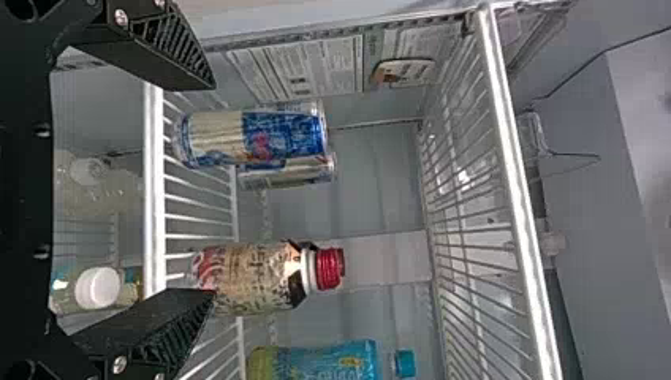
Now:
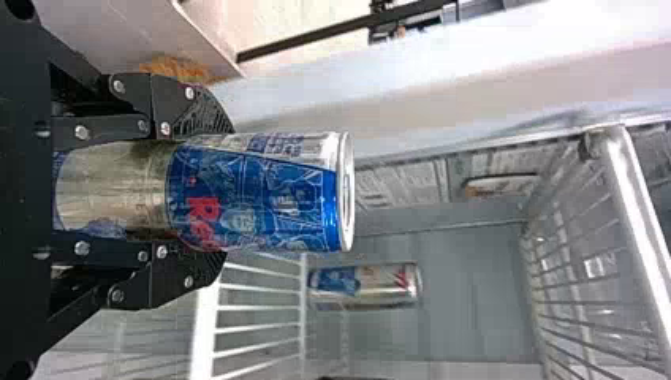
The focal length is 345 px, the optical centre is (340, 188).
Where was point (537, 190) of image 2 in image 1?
[430, 80]
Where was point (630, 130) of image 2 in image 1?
[495, 12]
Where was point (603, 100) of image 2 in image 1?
out of view
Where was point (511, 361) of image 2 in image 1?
[406, 231]
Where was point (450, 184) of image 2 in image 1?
[364, 68]
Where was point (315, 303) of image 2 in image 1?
[245, 181]
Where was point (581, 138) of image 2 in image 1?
[463, 17]
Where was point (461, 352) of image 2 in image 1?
[367, 228]
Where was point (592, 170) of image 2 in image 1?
[469, 44]
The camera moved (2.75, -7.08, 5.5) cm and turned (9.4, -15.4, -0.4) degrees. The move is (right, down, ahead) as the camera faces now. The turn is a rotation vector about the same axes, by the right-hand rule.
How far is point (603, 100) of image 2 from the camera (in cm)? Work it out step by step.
In image 1: out of view, so can't triangulate
Depth: about 20.5 cm
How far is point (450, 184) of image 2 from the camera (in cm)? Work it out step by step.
In image 1: (364, 68)
Lens distortion: small
Corrected for the turn = (364, 68) rotated by (-9.4, 15.4, 0.4) degrees = (459, 124)
Disparity in y = 124 - 184 = -60 px
Pixels from centre = 124 - 188 = -64 px
Depth = (focal length * move down - pixels from centre * move ahead) / disparity = (345 * (-7.08) - (-64) * 5.5) / (-60) = (-2442.6 - (-352)) / (-60) = -2090.6 / (-60) = 34.8 cm
